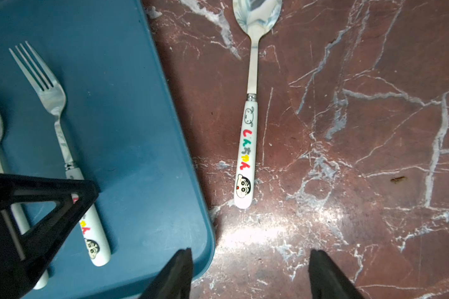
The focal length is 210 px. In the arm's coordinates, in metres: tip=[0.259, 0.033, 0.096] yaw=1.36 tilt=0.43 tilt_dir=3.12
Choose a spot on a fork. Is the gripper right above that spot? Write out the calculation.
Fork: pixel (44, 81)
Spot straight below the gripper: (259, 200)
Error right in the picture ≈ -0.187 m
Error up in the picture ≈ 0.094 m
Picture right, in the arm's axes = (cos(yaw), sin(yaw)) = (cos(1.36), sin(1.36)) = (0.209, 0.978)
Picture up, in the arm's axes = (-sin(yaw), cos(yaw)) = (-0.978, 0.209)
Move = error right × picture right + error up × picture up = -0.187 × (0.209, 0.978) + 0.094 × (-0.978, 0.209) = (-0.131, -0.163) m
Goal = tip + move = (0.259, 0.033) + (-0.131, -0.163) = (0.128, -0.130) m
Distance to move = √((-0.131)² + (-0.163)²) = 0.209 m
Lined up (within 0.02 m)? 0.209 ≥ 0.02, so no
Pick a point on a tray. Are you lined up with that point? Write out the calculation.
Tray: pixel (66, 4)
Spot straight below the gripper: (259, 200)
Error right in the picture ≈ -0.164 m
Error up in the picture ≈ 0.154 m
Picture right, in the arm's axes = (cos(yaw), sin(yaw)) = (cos(1.36), sin(1.36)) = (0.209, 0.978)
Picture up, in the arm's axes = (-sin(yaw), cos(yaw)) = (-0.978, 0.209)
Move = error right × picture right + error up × picture up = -0.164 × (0.209, 0.978) + 0.154 × (-0.978, 0.209) = (-0.185, -0.128) m
Goal = tip + move = (0.259, 0.033) + (-0.185, -0.128) = (0.074, -0.095) m
Distance to move = √((-0.185)² + (-0.128)²) = 0.225 m
Lined up (within 0.02 m)? 0.225 ≥ 0.02, so no
